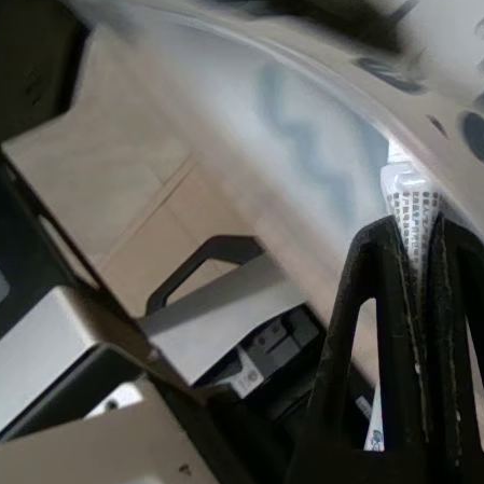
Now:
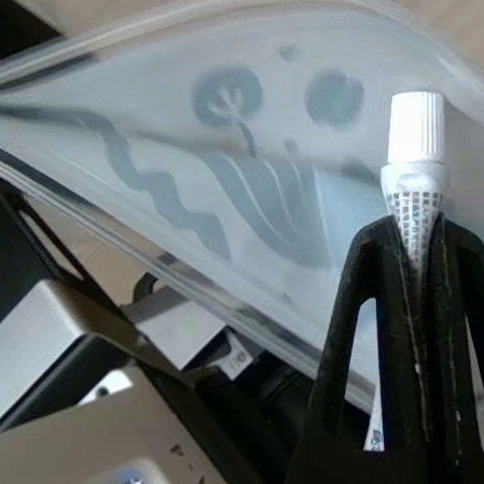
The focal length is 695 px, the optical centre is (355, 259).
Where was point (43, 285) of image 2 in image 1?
[58, 291]
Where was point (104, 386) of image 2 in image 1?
[113, 399]
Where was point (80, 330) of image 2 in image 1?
[92, 340]
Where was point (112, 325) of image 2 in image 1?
[125, 335]
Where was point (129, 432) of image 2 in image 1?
[137, 449]
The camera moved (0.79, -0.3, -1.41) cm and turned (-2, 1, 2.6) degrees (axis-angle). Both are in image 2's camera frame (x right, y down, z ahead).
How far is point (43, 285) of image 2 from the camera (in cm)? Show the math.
In image 1: (58, 291)
Lens distortion: small
Without the rotation = (58, 291) rotated by (2, -1, -2.6) degrees = (45, 281)
Parallax in y = 281 - 285 = -4 px, too small to triangulate
Estimated depth: about 51.4 cm
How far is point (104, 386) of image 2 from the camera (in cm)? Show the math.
In image 1: (113, 399)
Lens distortion: small
Without the rotation = (113, 399) rotated by (2, -1, -2.6) degrees = (107, 386)
Parallax in x = 107 - 104 = 3 px, too small to triangulate
Estimated depth: about 50.2 cm
